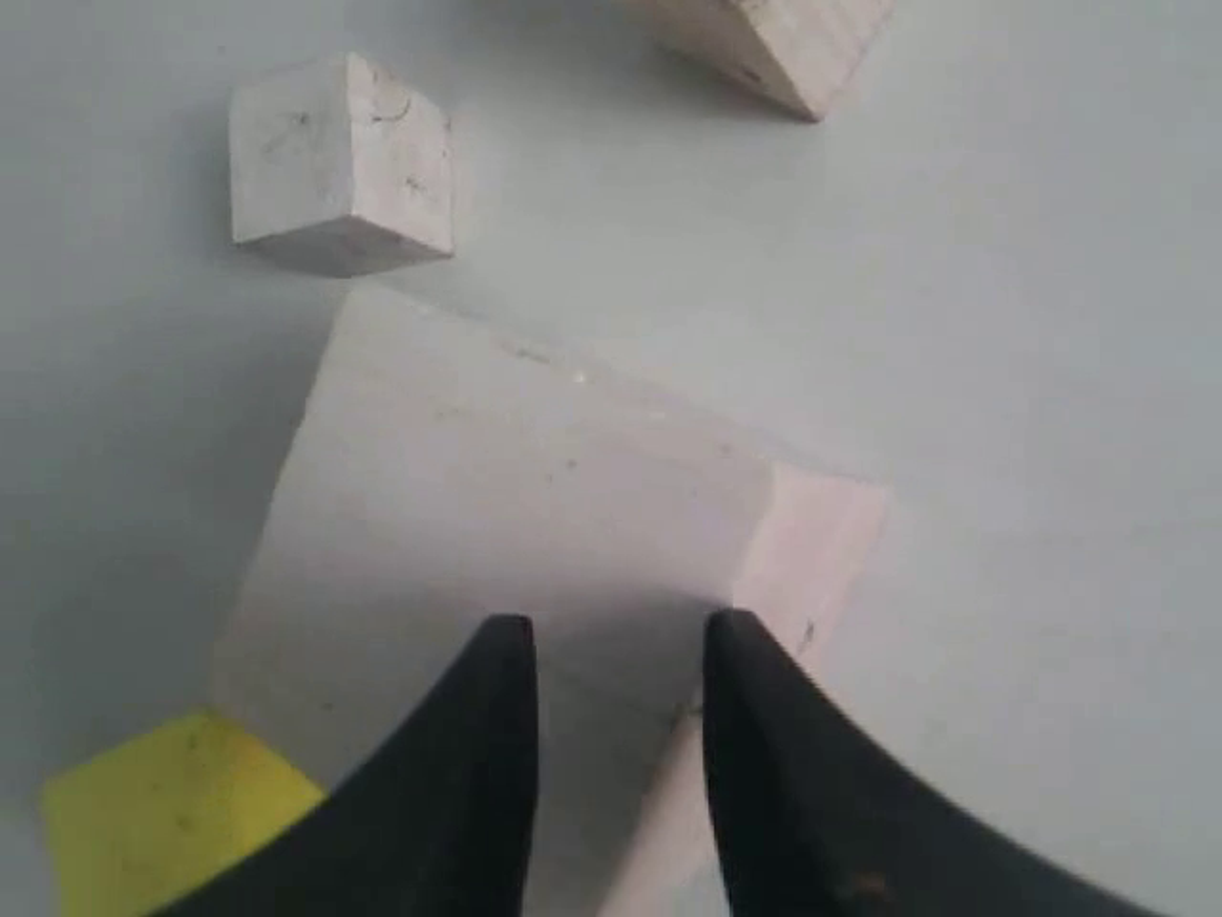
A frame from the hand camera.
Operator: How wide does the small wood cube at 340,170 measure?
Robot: Best guess: 5.4 centimeters.
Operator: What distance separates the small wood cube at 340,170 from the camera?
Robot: Roughly 22.1 centimeters from the viewpoint.
